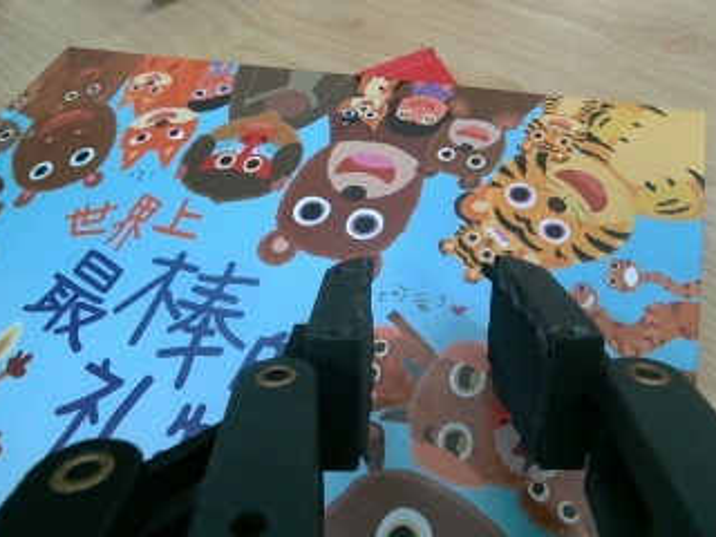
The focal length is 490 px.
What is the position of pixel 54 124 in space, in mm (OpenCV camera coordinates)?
(-122, -58, 204)

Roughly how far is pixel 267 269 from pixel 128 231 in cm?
5.3

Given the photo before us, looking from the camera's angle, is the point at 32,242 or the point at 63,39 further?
the point at 63,39

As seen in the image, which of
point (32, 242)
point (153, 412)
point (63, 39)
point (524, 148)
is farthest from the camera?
point (63, 39)

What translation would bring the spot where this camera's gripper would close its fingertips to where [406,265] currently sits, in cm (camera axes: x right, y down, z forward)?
(-0.4, -0.7, 2.3)

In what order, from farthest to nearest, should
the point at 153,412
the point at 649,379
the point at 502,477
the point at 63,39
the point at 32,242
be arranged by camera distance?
the point at 63,39 > the point at 32,242 > the point at 153,412 > the point at 502,477 > the point at 649,379

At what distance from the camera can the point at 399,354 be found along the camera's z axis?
0.121 meters

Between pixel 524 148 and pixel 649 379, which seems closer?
pixel 649 379

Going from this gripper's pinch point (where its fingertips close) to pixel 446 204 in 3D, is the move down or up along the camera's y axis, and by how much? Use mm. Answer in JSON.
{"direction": "up", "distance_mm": 25}

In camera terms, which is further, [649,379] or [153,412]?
[153,412]

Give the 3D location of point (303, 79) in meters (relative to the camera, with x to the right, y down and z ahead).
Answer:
(-0.021, -0.073, 0.188)

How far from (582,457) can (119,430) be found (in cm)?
10.9

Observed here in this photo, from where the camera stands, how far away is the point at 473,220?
137mm

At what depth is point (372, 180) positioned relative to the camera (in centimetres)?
15.3

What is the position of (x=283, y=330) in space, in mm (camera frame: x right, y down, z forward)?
(-20, 16, 132)

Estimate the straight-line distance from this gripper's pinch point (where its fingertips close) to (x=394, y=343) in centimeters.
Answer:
1.8

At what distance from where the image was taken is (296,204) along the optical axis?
0.155 m

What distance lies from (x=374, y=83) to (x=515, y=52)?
73mm

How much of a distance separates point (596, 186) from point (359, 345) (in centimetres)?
10.0

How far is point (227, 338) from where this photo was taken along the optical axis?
0.439 ft

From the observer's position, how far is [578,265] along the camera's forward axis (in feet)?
0.404

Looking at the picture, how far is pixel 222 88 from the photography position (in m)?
0.194

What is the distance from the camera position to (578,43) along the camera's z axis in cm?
20.1

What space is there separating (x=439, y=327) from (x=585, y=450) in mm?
55

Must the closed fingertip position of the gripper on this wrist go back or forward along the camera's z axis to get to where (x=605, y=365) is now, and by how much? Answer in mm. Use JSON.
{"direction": "back", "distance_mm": 44}

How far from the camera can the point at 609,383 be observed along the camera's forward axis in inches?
2.50

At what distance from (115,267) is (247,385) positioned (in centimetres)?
10.9
